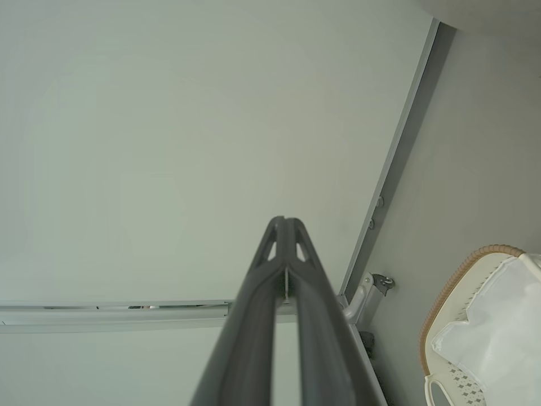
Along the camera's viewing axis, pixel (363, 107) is 66.6 centimetres out.
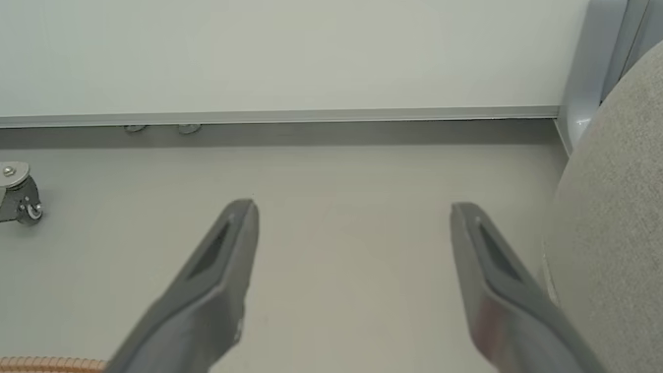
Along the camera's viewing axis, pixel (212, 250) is 9.6 centimetres out.
